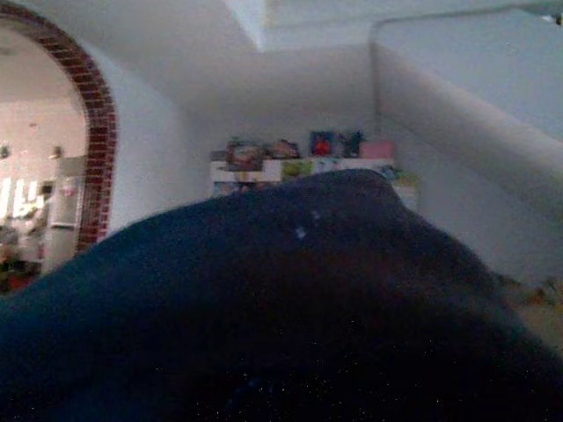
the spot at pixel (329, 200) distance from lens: 8.3 cm
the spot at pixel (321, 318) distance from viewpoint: 7.0 cm
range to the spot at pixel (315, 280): 7.0 cm
